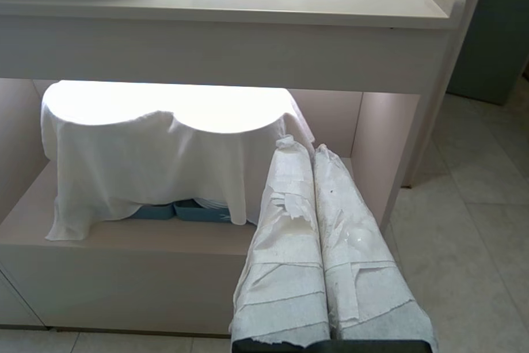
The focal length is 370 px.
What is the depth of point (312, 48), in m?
0.499
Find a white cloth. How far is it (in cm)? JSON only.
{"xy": [152, 143], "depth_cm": 75.5}
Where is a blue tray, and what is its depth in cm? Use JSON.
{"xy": [158, 212], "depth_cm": 86.3}
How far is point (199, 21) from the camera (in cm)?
47.8
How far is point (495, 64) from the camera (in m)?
1.970
